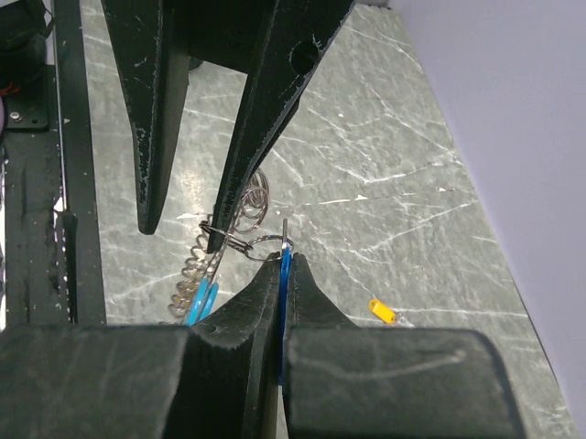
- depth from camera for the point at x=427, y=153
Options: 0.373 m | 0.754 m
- 0.754 m
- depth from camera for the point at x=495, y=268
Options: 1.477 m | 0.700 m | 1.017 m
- 0.700 m
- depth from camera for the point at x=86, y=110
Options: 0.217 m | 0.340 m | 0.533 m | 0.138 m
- 0.533 m
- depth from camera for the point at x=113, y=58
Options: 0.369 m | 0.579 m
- 0.579 m
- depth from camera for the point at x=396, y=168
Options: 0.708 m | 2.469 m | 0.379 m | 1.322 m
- 0.708 m
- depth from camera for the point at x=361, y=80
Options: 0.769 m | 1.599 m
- 0.769 m
